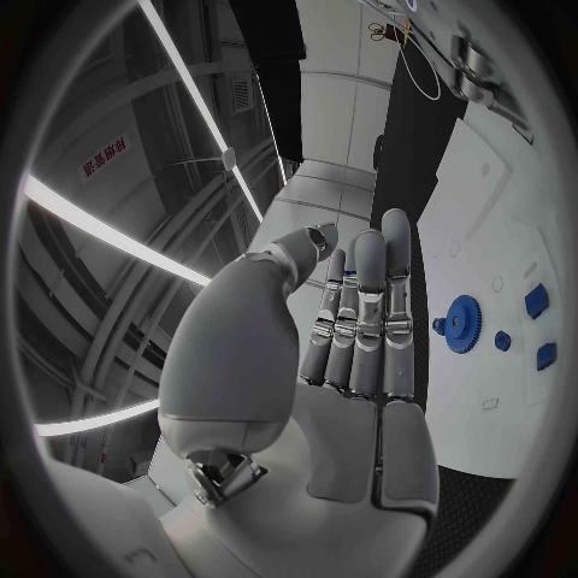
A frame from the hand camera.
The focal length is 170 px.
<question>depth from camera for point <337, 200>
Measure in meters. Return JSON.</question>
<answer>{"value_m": 1.78}</answer>
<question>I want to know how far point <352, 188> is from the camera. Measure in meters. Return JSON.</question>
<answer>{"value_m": 1.85}</answer>
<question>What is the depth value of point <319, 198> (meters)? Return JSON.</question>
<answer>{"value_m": 1.86}</answer>
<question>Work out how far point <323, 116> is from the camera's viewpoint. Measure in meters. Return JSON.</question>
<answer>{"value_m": 1.44}</answer>
